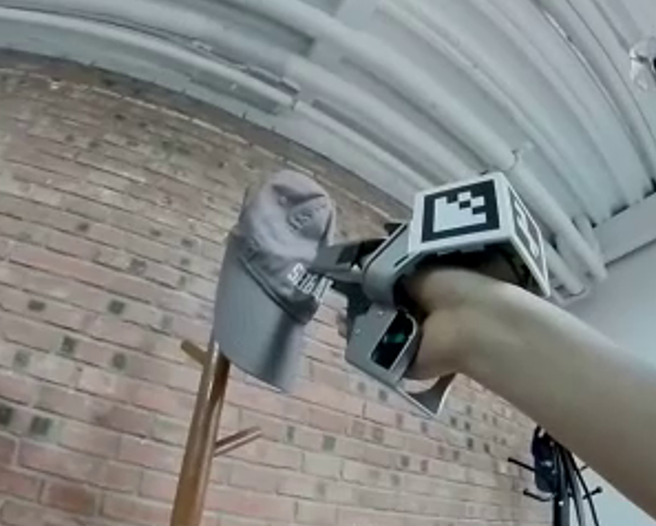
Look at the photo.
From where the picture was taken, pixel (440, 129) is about 1.49m away.
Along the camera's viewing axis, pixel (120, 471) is 0.45m out.
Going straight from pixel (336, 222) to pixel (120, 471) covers 1.04m.
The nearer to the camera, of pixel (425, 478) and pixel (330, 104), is pixel (425, 478).
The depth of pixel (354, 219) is 1.33m.
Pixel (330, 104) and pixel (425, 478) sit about 1.35m from each other.
